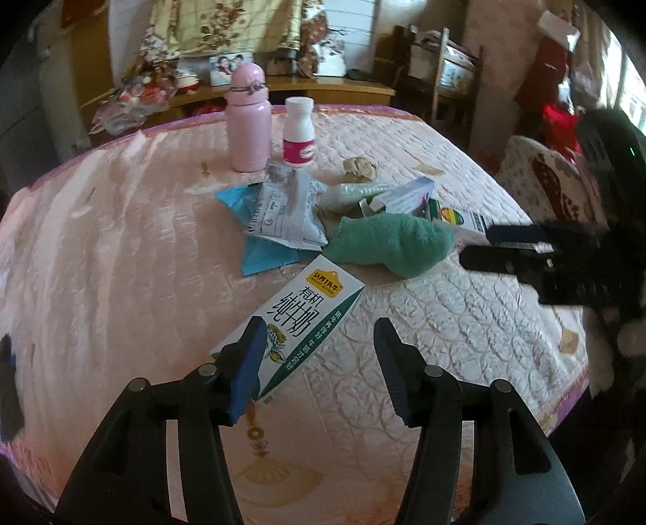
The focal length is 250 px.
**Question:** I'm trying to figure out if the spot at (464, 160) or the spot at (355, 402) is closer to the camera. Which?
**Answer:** the spot at (355, 402)

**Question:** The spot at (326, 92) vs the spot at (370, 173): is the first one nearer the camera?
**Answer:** no

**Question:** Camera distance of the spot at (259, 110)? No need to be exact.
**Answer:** 284 millimeters

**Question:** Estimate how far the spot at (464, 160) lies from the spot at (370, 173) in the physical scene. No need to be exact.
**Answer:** 335 millimeters

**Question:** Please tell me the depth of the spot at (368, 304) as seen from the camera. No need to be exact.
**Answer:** 222 millimeters

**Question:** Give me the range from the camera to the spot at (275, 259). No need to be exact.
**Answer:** 239 millimeters

